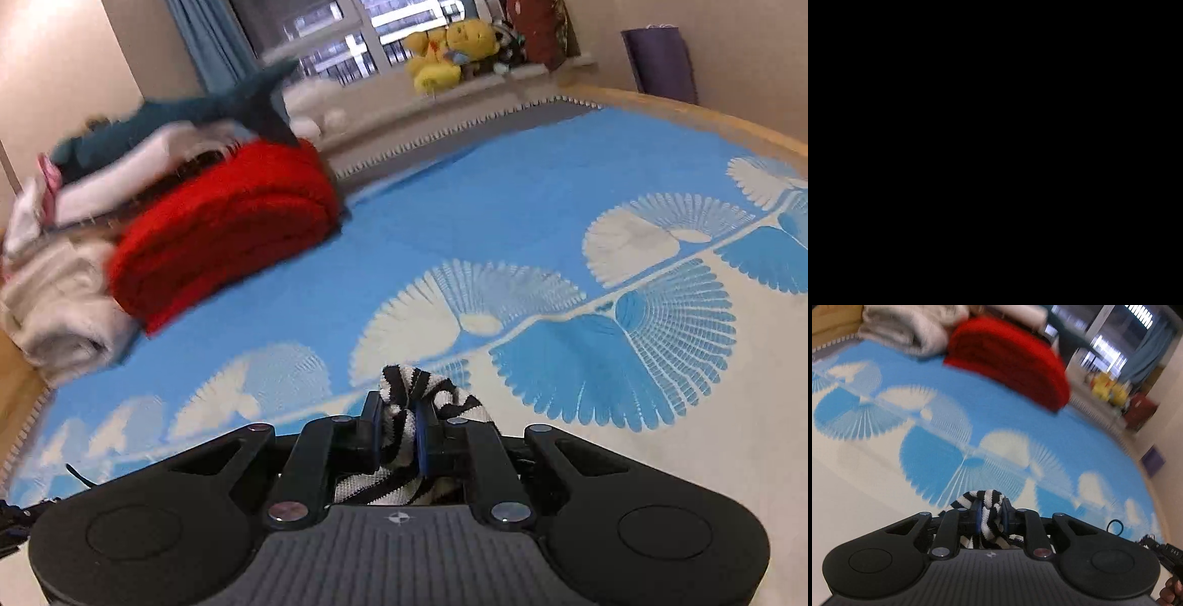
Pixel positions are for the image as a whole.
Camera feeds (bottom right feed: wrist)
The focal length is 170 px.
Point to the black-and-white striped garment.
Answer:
[989, 509]

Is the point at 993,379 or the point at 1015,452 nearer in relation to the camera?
the point at 1015,452

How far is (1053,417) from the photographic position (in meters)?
0.690

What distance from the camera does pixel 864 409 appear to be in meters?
0.303

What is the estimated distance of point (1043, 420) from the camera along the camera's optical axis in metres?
0.622

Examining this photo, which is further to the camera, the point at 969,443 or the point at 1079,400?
the point at 1079,400

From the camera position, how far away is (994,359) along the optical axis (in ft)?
1.931

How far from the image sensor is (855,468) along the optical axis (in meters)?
0.220

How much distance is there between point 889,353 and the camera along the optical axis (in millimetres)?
506

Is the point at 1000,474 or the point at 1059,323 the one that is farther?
the point at 1059,323

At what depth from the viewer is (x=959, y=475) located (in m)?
0.306

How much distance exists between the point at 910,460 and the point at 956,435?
4.92 inches

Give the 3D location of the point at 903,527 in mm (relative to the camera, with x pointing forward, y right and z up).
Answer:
(75, -47, -35)

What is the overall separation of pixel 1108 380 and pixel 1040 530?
1529mm

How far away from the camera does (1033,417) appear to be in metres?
0.601

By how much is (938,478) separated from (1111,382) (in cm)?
147.7

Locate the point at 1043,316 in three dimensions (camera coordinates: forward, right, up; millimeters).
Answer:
(501, 205, 592)

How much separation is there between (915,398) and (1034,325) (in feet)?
1.848
